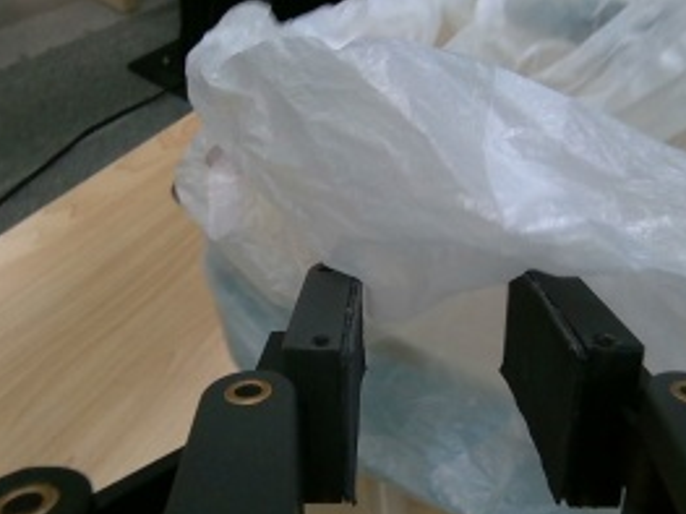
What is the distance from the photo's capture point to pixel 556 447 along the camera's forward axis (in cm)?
7.8

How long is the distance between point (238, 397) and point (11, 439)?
393mm

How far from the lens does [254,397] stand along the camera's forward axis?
70mm

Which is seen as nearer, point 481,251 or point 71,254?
point 481,251

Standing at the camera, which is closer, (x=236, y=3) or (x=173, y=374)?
(x=173, y=374)

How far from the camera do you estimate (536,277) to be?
89 millimetres

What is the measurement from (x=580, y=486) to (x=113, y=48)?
2.000 meters

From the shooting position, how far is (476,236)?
9.2cm

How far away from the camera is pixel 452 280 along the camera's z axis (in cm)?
9.6

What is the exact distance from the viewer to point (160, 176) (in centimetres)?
56.5

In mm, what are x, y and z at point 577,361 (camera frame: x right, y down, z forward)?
(31, 14, 71)

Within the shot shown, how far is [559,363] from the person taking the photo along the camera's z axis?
0.076 m

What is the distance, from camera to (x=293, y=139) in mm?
106

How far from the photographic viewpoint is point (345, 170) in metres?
0.100

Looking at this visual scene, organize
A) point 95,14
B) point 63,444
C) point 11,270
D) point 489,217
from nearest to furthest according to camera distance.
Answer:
point 489,217, point 63,444, point 11,270, point 95,14

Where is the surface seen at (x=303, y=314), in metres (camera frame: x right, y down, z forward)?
(-0.006, 0.009, 0.086)

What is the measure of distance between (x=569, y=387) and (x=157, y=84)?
1.813m

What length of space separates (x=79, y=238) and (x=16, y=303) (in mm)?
76

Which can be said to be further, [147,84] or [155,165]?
[147,84]

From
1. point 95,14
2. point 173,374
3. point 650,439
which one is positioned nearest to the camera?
point 650,439

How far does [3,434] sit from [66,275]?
0.135 m

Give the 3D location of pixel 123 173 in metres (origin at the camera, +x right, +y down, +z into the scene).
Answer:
(-0.209, -0.080, 0.561)

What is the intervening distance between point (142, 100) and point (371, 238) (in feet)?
5.655
